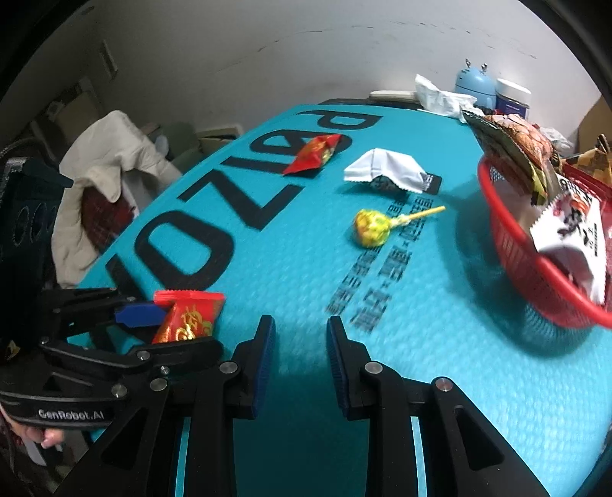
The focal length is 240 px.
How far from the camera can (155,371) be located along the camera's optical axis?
0.293 feet

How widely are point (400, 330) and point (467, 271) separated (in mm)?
68

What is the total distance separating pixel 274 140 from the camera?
344 millimetres

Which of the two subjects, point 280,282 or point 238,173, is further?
point 238,173

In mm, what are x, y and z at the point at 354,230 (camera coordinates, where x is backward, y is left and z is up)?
(-166, -38, 22)

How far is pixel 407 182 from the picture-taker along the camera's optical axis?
176 mm

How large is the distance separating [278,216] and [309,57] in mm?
533

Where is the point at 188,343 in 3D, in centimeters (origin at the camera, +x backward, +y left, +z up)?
(-11.1, 6.0, -4.4)

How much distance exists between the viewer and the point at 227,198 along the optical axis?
0.855 ft

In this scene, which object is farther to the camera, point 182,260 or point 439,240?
point 182,260

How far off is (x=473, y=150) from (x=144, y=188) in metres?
0.816

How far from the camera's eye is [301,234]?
0.637ft

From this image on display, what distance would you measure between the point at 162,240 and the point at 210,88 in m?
0.840

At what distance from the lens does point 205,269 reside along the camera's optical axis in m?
0.196

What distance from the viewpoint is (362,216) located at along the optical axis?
0.523ft

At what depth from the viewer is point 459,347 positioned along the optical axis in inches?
4.29
